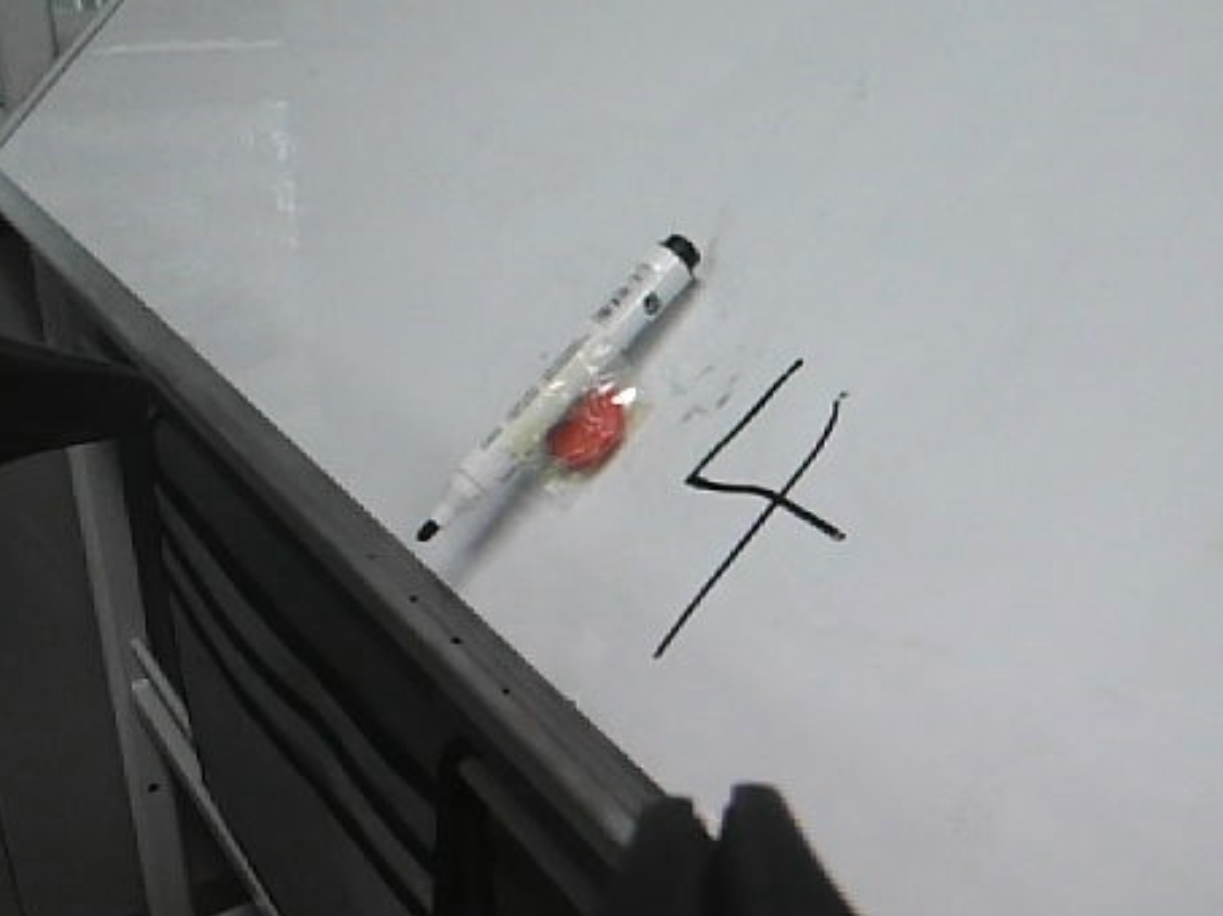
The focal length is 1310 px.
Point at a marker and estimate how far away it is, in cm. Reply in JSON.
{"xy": [658, 278], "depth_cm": 42.5}
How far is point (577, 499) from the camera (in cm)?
42.3
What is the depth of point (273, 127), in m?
0.658
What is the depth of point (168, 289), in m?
0.640
